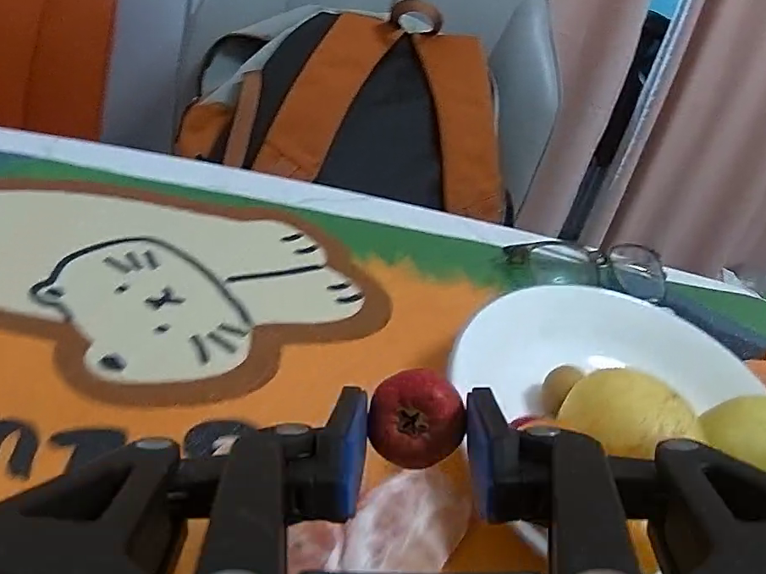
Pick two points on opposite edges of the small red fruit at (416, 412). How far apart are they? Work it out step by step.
Actual size ~ 2.3 cm
Endpoints: (416, 369), (416, 468)
Size in the image = 468 - 369 = 99 px
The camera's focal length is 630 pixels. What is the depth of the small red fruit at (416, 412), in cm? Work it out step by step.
Distance from the camera = focal length * actual size / size in the image = 630 * 2.3 / 99 = 14.6 cm
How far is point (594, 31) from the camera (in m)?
1.462
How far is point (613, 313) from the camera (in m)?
0.358
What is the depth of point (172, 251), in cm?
35.1
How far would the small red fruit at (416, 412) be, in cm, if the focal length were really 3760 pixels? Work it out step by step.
Distance from the camera = focal length * actual size / size in the image = 3760 * 2.3 / 99 = 87.4 cm
